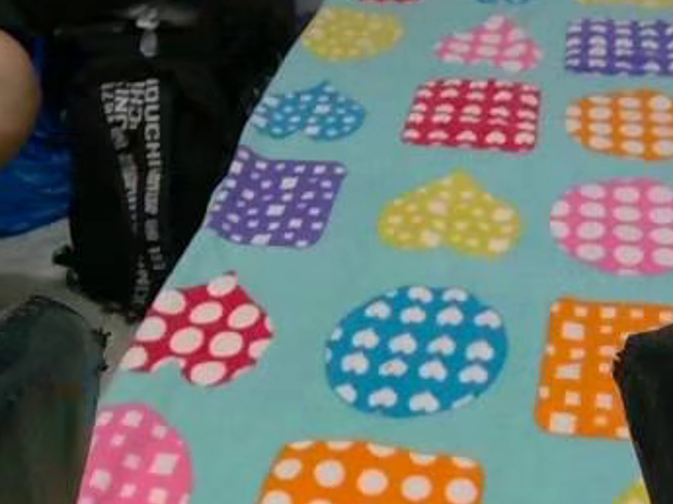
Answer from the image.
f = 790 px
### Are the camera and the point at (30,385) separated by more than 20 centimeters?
No

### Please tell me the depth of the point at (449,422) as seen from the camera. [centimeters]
~56 centimeters

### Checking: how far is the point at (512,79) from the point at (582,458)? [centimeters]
~53 centimeters

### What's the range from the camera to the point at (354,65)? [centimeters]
~100 centimeters

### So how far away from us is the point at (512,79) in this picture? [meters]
~0.95 meters

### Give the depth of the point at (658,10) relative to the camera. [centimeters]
~106 centimeters

